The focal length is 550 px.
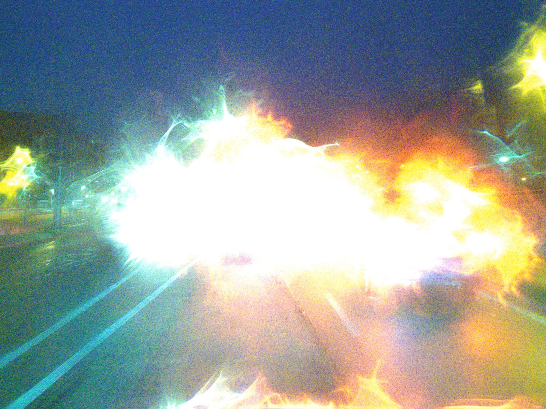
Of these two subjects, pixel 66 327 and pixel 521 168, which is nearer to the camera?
pixel 66 327

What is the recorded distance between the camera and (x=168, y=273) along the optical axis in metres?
11.7

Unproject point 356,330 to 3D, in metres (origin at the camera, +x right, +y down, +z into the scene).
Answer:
(1.02, 1.48, 6.80)

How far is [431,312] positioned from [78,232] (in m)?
19.1

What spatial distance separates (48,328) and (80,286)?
304 centimetres

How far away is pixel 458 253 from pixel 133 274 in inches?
252

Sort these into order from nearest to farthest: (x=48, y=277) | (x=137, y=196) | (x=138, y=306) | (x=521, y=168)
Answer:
(x=138, y=306), (x=48, y=277), (x=521, y=168), (x=137, y=196)

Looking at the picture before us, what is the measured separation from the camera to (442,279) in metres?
8.01

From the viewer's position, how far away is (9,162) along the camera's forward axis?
5799 centimetres

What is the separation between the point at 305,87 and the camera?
6076 cm

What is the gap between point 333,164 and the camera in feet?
202

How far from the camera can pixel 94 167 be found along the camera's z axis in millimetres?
39484

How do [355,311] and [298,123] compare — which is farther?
[298,123]

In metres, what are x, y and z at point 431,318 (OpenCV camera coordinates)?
(2.26, 1.54, 7.84)

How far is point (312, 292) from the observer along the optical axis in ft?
30.6

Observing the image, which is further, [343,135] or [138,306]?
[343,135]

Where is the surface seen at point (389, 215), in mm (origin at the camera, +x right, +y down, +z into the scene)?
(1716, 152, 8137)

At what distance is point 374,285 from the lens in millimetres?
8831

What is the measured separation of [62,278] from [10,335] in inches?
169

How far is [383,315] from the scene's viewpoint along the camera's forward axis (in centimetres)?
784

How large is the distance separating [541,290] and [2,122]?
28253 millimetres

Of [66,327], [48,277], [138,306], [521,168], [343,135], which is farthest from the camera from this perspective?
[343,135]

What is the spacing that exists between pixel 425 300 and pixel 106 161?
40.2 meters
